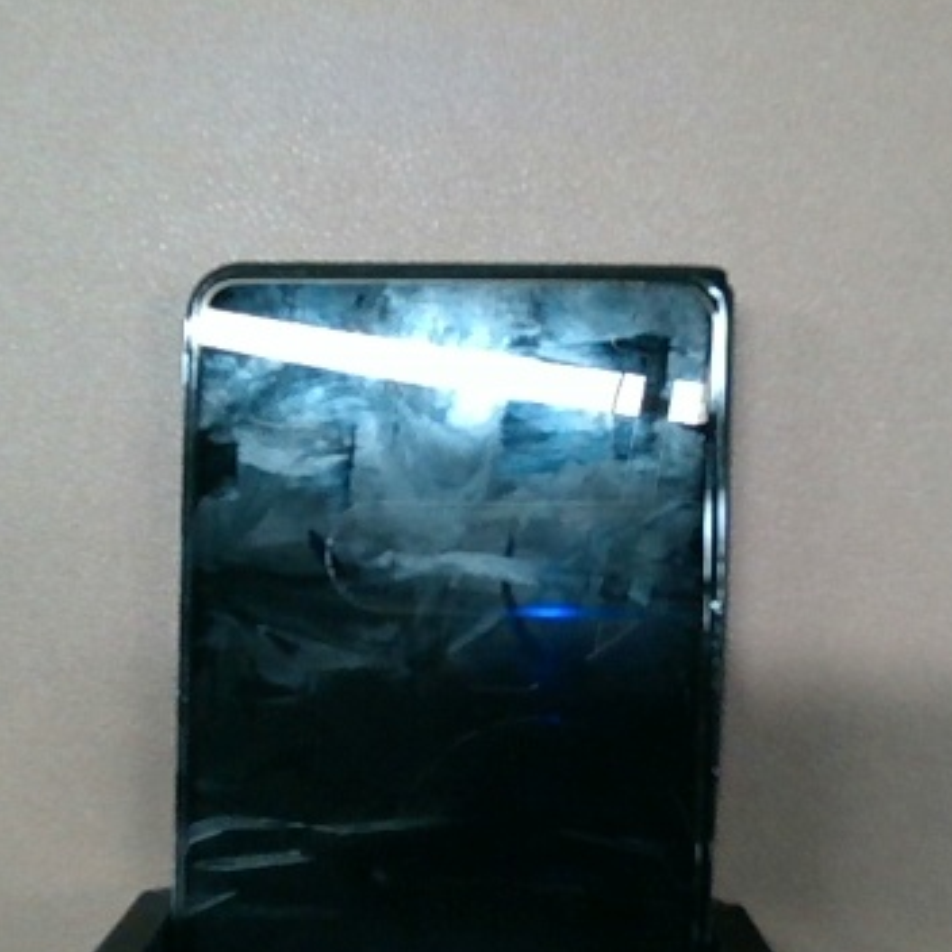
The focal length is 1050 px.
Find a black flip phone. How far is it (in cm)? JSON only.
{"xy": [453, 599], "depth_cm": 13.4}
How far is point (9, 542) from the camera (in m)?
0.149
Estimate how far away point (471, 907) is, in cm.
13.3
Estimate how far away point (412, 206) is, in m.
0.146
